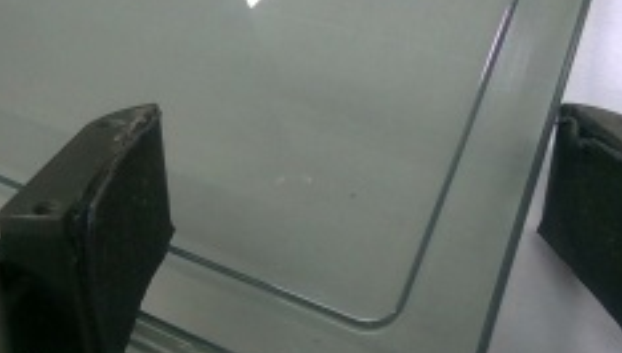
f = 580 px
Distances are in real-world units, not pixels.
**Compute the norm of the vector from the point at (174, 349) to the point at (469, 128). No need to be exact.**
Approximately 60 millimeters.

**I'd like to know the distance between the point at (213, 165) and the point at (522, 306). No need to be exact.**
Approximately 62 millimeters.

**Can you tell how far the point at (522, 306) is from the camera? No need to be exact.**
Approximately 105 millimeters.

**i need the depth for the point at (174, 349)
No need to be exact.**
Approximately 93 millimeters.

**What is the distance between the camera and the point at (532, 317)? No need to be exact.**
Approximately 104 millimeters.

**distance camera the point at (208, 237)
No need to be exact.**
Approximately 101 millimeters.

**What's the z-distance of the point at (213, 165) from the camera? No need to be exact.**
Approximately 107 millimeters.

